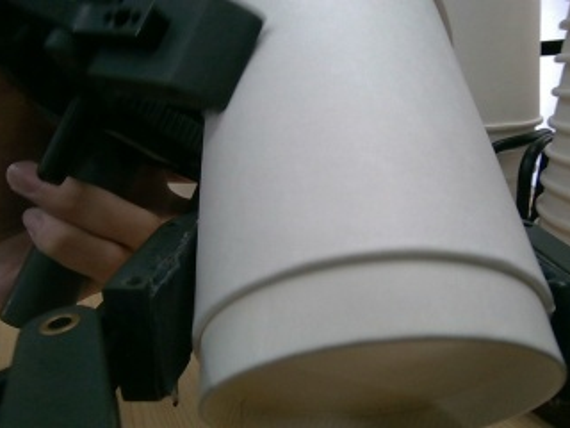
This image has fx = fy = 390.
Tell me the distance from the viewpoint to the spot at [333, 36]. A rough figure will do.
Depth: 7 cm.
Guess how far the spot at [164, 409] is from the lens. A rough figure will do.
Around 22 cm.
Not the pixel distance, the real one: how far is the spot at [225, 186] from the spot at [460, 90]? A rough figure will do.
5 cm
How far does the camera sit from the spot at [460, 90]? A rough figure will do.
The spot at [460, 90] sits about 8 cm away.
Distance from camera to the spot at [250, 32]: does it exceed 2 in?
Yep.
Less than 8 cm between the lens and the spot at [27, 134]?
Nope.
